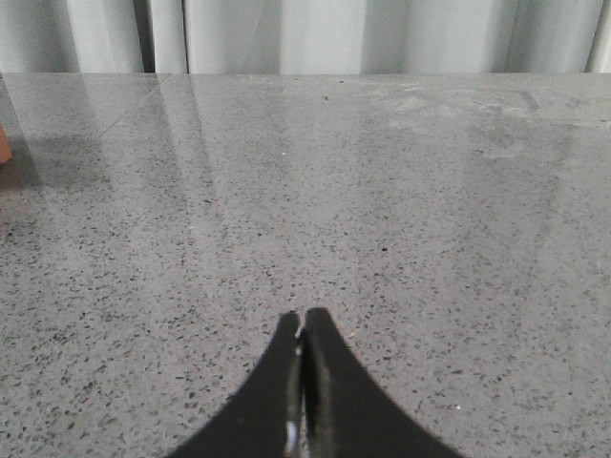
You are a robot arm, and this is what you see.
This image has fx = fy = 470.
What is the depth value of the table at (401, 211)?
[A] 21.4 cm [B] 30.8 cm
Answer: B
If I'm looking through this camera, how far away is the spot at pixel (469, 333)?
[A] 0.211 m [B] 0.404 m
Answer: A
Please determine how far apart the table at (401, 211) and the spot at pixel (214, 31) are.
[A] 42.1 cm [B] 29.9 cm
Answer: A
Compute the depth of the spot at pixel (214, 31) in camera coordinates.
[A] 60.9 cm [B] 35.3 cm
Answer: A
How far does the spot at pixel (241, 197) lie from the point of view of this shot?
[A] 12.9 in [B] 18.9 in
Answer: A
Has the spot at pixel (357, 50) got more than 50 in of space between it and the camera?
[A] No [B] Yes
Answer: A
